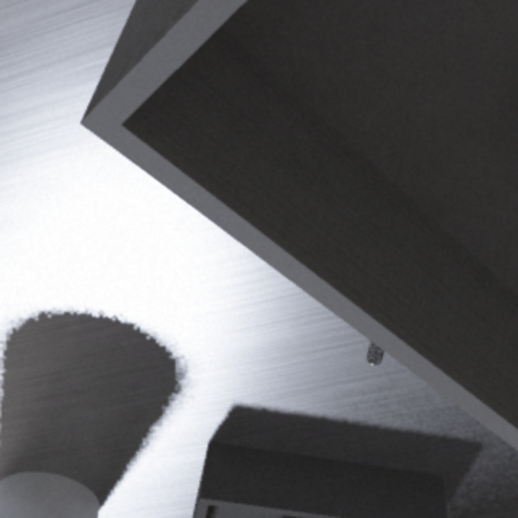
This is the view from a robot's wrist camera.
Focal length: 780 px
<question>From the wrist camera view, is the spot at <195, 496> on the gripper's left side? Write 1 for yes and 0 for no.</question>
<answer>1</answer>
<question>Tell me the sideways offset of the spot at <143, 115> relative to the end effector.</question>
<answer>left by 3.5cm</answer>
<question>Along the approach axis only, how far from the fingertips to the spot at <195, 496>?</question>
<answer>12.2cm</answer>
